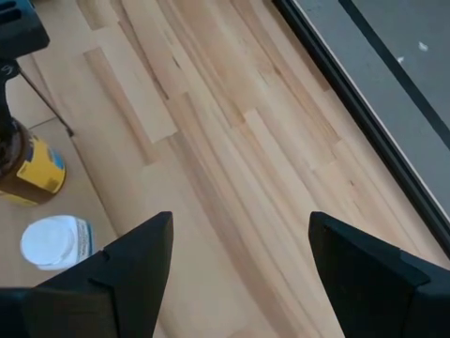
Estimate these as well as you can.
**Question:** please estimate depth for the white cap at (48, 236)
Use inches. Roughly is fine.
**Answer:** Looks like 10 inches.

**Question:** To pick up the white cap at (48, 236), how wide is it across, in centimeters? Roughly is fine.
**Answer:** Around 4 centimeters, I'd say.

